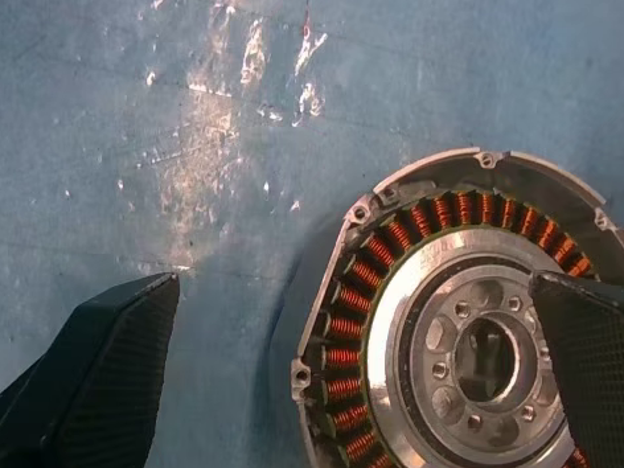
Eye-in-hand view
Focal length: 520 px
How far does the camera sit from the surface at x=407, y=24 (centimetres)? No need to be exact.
Roughly 16 centimetres.
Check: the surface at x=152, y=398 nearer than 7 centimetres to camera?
No.
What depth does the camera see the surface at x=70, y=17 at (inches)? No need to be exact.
Roughly 5 inches.
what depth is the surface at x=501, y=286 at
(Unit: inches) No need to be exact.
Roughly 5 inches.
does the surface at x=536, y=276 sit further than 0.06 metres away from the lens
Yes.
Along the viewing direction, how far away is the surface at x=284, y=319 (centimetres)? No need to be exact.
Roughly 13 centimetres.
